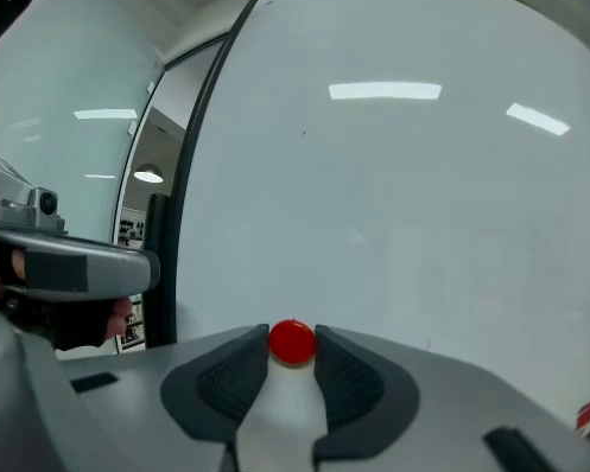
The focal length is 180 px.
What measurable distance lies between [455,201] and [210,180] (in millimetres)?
180

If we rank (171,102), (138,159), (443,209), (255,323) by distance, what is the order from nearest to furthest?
(443,209) → (255,323) → (171,102) → (138,159)

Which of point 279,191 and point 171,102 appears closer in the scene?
point 279,191

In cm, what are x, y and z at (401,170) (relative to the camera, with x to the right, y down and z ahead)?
(6.8, -4.2, 10.1)

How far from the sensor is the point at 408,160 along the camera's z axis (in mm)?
100

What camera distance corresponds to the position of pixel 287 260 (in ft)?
0.373

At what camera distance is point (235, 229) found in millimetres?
126

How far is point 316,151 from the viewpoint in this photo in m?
0.117

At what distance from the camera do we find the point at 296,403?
3.65 inches

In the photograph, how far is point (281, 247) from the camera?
11.6cm

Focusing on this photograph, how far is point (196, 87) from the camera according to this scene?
1.341 m

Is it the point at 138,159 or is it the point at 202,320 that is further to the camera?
the point at 138,159

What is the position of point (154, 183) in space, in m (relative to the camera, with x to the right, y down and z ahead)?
(-2.655, -1.015, 2.793)

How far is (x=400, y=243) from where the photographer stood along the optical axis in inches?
3.81

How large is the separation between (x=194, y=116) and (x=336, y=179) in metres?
0.163

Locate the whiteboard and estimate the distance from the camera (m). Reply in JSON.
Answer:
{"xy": [419, 196], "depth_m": 0.096}

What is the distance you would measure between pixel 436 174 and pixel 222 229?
153mm

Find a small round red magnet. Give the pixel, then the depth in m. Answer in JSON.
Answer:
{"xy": [292, 340], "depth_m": 0.104}

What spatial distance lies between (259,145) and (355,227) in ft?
0.313
